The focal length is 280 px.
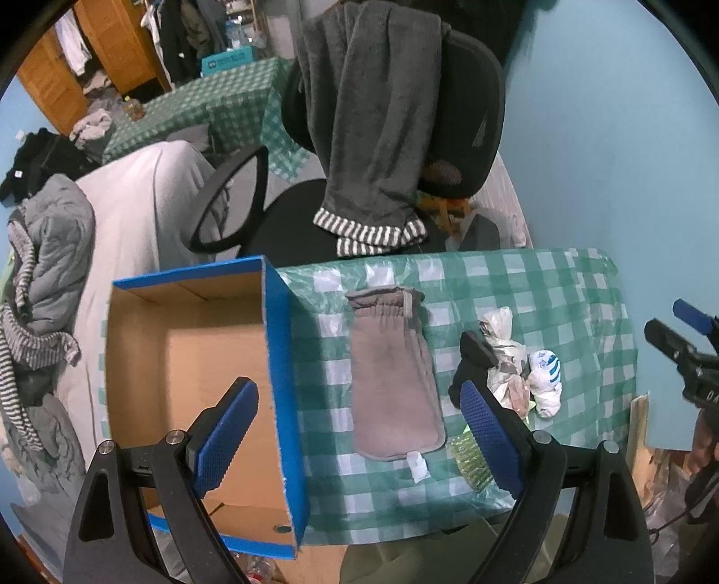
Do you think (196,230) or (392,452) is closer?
(392,452)

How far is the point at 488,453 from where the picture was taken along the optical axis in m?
0.08

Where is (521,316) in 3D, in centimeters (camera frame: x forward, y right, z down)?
(34.5, 23.4, 1.9)

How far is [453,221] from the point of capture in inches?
32.09

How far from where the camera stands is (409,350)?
0.961 ft

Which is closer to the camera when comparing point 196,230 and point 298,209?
point 196,230

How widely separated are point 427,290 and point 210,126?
55.32 inches

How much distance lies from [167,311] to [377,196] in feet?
1.59

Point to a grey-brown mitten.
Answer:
(393, 373)

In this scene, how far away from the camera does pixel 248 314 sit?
338mm

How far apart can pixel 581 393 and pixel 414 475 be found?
0.961 ft

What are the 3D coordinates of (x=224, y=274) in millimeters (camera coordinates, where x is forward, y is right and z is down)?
(263, -140, -30)

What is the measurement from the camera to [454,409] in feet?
1.03

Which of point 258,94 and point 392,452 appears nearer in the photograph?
point 392,452

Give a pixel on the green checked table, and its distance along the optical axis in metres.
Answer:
(562,287), 0.356 metres

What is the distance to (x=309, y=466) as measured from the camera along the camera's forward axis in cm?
29.5

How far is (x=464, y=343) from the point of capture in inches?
12.31

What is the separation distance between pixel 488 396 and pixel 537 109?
0.81 metres

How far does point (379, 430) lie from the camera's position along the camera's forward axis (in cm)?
28.5

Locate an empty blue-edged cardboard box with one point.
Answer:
(198, 360)
